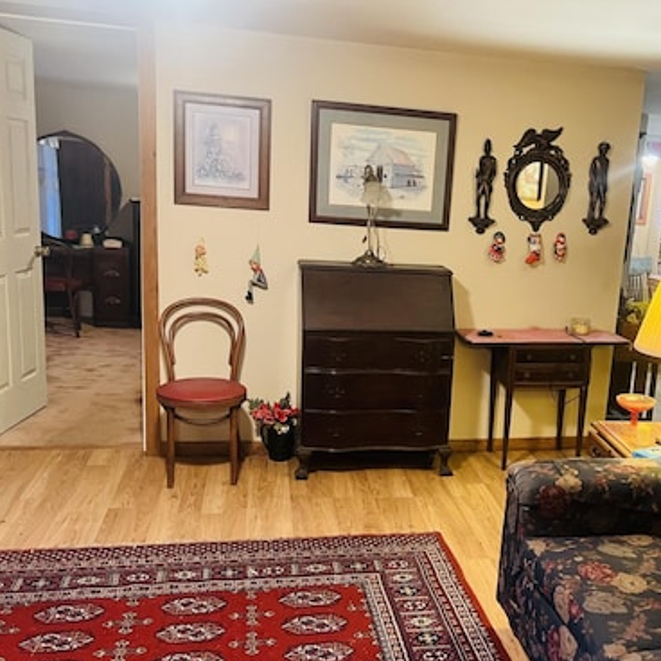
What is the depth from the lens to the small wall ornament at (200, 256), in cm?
412.1
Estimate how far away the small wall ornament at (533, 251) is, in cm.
450.4
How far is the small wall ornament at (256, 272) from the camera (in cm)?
419.5
